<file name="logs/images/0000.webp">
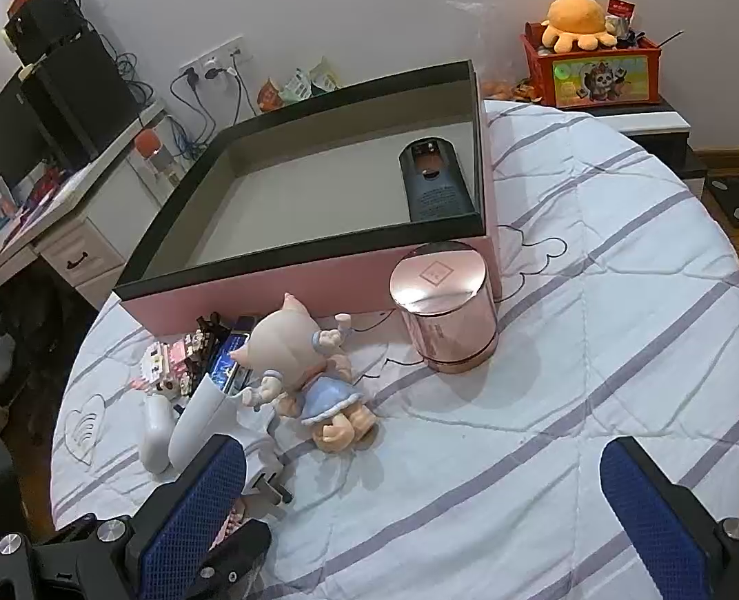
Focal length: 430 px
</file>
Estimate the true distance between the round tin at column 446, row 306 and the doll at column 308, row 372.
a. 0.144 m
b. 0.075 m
b. 0.075 m

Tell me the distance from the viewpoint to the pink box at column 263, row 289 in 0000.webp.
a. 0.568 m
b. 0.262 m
b. 0.262 m

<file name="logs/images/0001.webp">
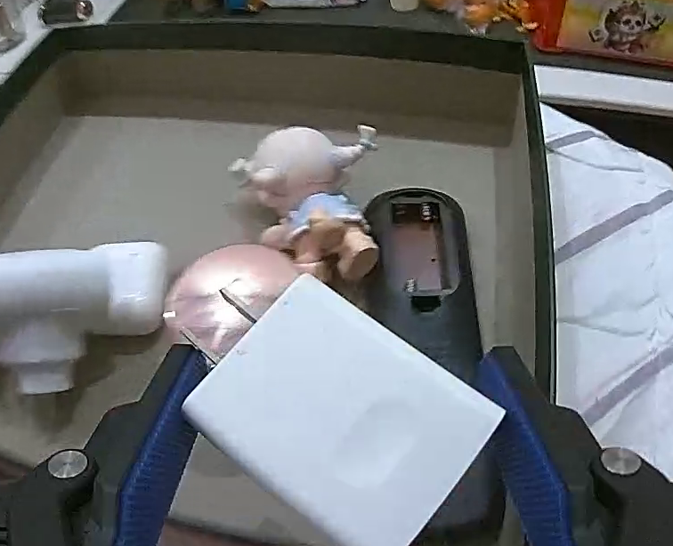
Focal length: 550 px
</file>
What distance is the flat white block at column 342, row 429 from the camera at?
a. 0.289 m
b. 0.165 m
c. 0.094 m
c. 0.094 m

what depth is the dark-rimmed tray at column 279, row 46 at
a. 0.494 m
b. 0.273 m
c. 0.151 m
b. 0.273 m

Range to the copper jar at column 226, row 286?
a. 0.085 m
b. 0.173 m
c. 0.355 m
b. 0.173 m

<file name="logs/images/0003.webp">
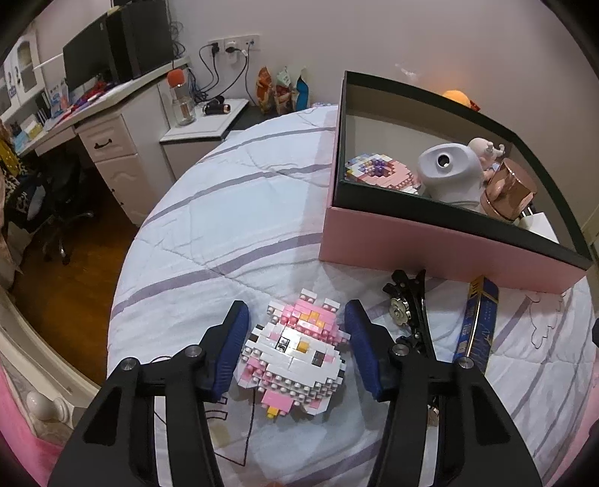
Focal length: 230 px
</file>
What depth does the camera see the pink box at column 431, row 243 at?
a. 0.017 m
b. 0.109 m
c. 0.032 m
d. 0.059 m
b. 0.109 m

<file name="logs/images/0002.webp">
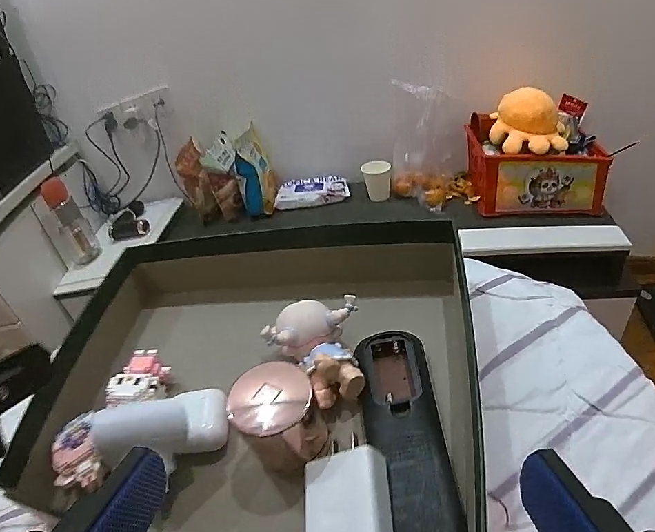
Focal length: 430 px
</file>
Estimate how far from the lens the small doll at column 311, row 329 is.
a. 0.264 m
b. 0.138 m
a. 0.264 m

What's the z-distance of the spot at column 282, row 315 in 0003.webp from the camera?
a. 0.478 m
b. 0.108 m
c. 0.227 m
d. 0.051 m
b. 0.108 m

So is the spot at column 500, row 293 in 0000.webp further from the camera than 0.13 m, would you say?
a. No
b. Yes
b. Yes

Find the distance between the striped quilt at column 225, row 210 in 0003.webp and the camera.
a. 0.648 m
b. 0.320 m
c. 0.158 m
c. 0.158 m

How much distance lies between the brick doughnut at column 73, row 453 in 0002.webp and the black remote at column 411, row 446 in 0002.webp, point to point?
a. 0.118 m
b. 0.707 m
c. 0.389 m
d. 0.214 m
d. 0.214 m

